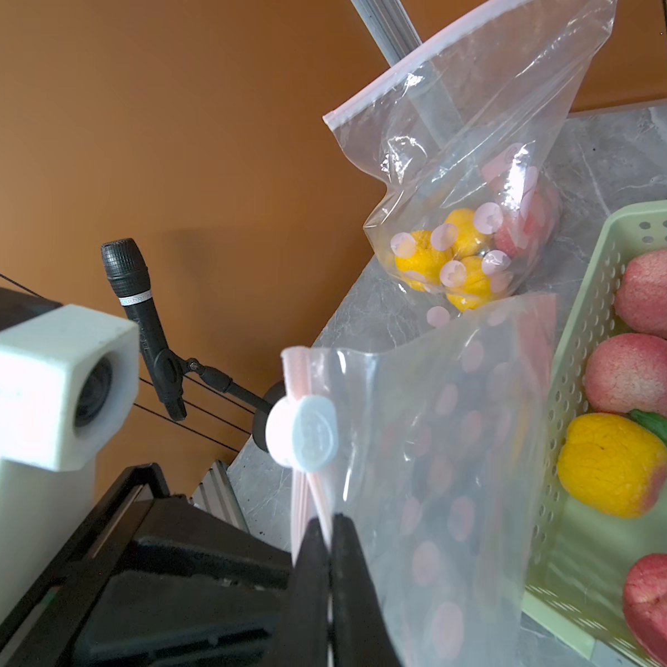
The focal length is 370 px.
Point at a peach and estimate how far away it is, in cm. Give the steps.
Location: (638, 376)
Opposite edges: (636, 408), (646, 334)
Apparent size = sqrt((646 - 636)**2 + (408 - 334)**2) = 75 px
Actual size ~ 5.0 cm
Depth = focal length * actual size / apparent size = 370 * 5.0 / 75 = 24.7 cm
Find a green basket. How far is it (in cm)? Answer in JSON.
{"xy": [577, 323], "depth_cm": 29.1}
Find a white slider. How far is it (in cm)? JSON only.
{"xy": [310, 434], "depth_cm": 9.0}
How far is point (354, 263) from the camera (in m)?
0.70
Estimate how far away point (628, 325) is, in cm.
30.8
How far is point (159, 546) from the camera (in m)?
0.12
